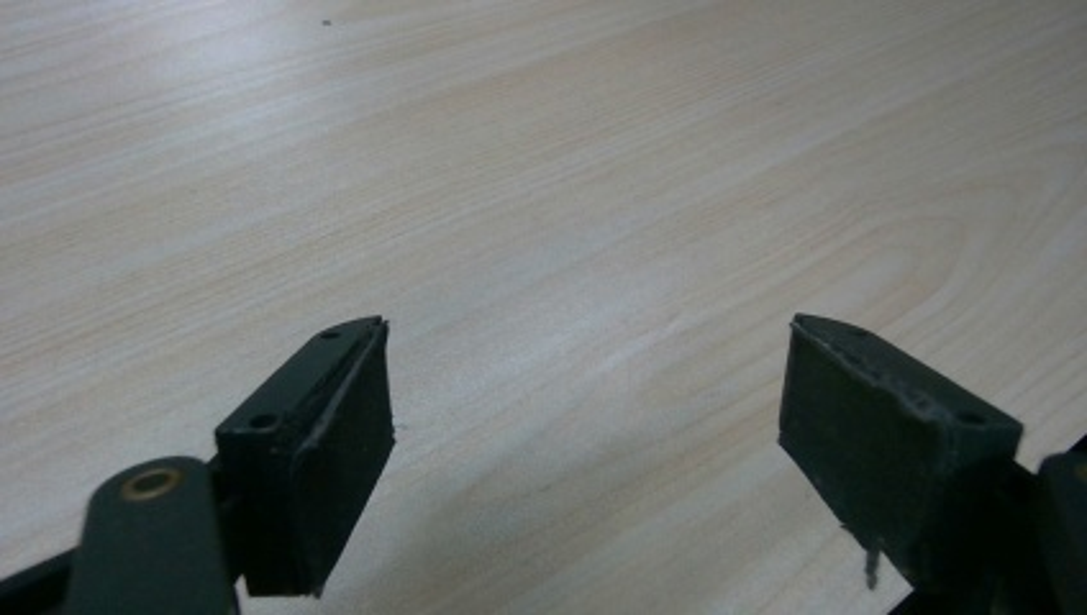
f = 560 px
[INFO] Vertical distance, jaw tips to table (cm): 3.2
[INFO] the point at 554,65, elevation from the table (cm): 0.0
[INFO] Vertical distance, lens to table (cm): 13.4
